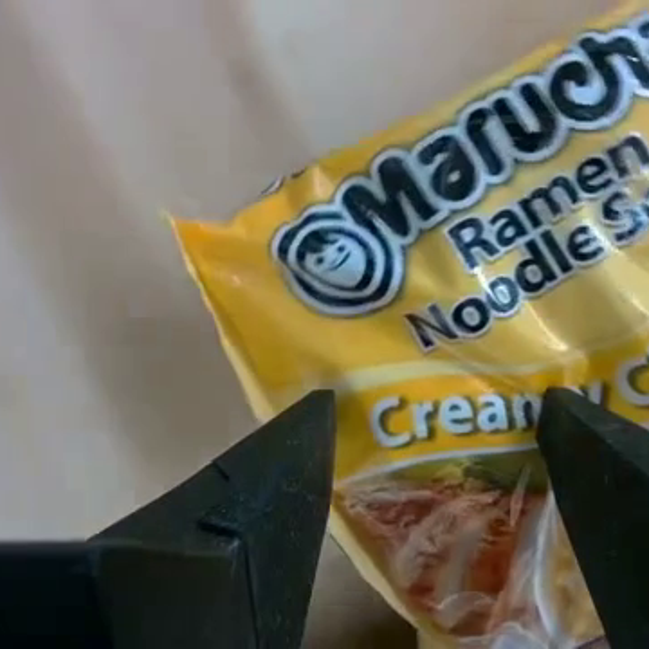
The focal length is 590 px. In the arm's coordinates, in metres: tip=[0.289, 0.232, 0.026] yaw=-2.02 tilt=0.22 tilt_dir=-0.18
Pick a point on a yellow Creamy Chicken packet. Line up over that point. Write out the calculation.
Yellow Creamy Chicken packet: pixel (583, 343)
Spot straight below the gripper: (456, 424)
Gap right in the picture ≈ 0.023 m
Gap up in the picture ≈ 0.015 m
Picture right, in the arm's axes = (cos(yaw), sin(yaw)) = (cos(-2.02), sin(-2.02)) = (-0.434, -0.901)
Picture up, in the arm's axes = (-sin(yaw), cos(yaw)) = (0.901, -0.434)
Move = gap right * picture right + gap up * picture up = 0.023 * (-0.434, -0.901) + 0.015 * (0.901, -0.434) = (0.004, -0.027) m
Target = tip + move = (0.289, 0.232) + (0.004, -0.027) = (0.293, 0.205) m
Length of the move = sqrt(0.004^2 + (-0.027)^2) = 0.027 m
Lined up to begin with (within 0.02 m)? 0.027 >= 0.02, so no
